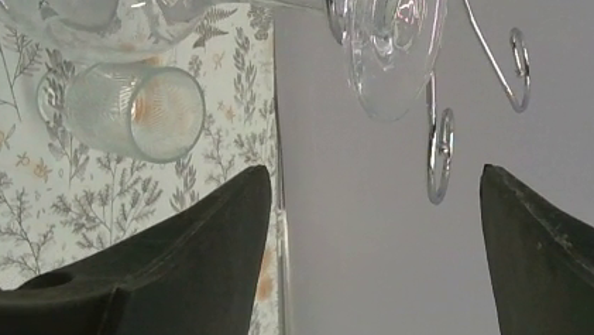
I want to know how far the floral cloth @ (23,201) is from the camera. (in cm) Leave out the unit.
41.3
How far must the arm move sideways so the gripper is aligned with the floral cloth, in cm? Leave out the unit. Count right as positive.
-26.8
